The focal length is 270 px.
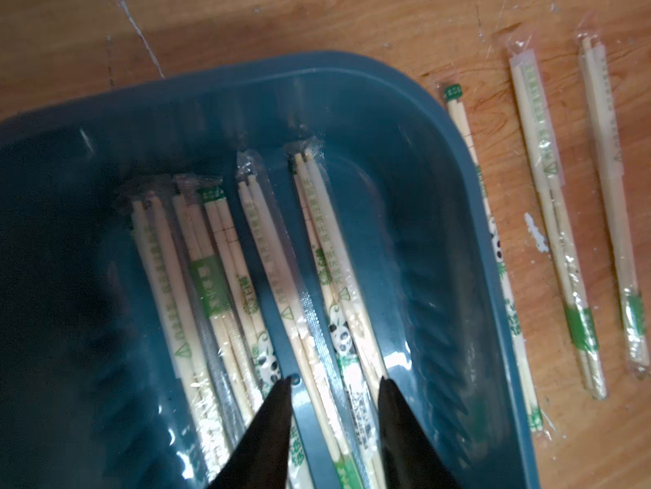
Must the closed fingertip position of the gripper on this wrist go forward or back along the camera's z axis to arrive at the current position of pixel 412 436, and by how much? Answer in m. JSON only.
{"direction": "back", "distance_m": 0.032}

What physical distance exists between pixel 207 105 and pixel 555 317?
8.57 inches

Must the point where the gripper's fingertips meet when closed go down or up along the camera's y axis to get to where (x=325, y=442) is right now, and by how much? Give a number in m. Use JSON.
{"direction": "down", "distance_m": 0.052}

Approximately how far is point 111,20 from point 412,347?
0.214 meters

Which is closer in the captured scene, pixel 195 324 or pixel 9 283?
pixel 9 283

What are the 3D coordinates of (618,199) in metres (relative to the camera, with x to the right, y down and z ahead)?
(0.184, -0.027, 0.167)

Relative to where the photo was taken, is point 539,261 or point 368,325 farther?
point 539,261

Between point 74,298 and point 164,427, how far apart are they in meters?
0.073

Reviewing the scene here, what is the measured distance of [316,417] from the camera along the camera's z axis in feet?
0.485

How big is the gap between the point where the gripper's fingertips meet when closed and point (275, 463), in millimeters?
26

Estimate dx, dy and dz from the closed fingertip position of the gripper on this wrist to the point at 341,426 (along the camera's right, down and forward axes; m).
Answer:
(0.007, 0.044, 0.053)

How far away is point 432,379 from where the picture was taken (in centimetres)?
15.6

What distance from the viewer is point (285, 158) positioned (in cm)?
13.6

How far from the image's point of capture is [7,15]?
0.118 metres

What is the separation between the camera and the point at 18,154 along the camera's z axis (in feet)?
0.247

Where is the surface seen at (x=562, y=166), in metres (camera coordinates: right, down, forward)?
(0.143, -0.044, 0.160)

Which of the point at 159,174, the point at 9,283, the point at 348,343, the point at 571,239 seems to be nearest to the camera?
the point at 9,283

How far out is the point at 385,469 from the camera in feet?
0.201

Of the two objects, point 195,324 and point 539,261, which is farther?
point 539,261

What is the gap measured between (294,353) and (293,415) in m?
0.034

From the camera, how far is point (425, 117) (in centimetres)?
8.7

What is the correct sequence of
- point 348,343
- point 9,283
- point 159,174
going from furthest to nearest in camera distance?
point 348,343 → point 159,174 → point 9,283

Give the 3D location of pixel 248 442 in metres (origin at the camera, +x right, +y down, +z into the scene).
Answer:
(-0.019, 0.046, 0.069)

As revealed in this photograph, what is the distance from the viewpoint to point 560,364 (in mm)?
175

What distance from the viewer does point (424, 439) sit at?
63 mm

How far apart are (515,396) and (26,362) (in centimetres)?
16.8

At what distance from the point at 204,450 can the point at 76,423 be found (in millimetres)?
57
